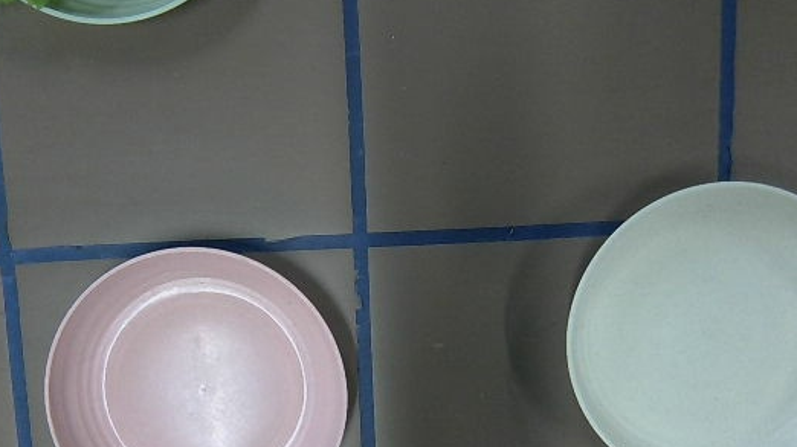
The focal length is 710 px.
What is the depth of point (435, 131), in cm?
47.2
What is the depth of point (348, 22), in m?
0.465
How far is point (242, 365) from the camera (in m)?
0.492
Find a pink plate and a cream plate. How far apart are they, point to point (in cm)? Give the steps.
Pink plate: pixel (196, 392), depth ≈ 49.6 cm
Cream plate: pixel (703, 336), depth ≈ 47.6 cm
Gap across the image ≈ 34.7 cm
Depth gap = 49.6 − 47.6 = 2.0 cm
Total distance = √(gap across the image² + depth gap²) = √(34.7² + 2.0²) = 34.8 cm
